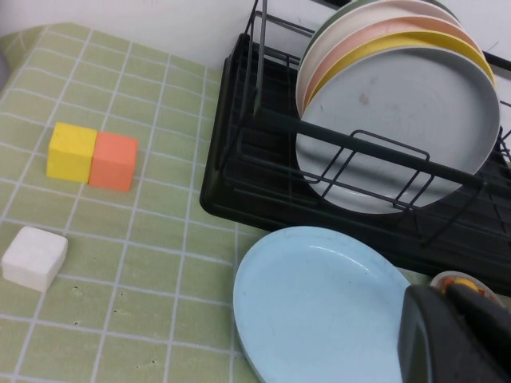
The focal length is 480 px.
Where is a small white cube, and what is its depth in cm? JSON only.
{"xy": [34, 257], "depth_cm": 36.4}
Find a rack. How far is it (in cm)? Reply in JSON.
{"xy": [254, 183], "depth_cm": 49.9}
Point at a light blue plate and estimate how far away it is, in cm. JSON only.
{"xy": [318, 297], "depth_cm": 45.7}
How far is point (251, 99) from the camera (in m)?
0.419
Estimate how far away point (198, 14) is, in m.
0.659
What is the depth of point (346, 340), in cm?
43.2
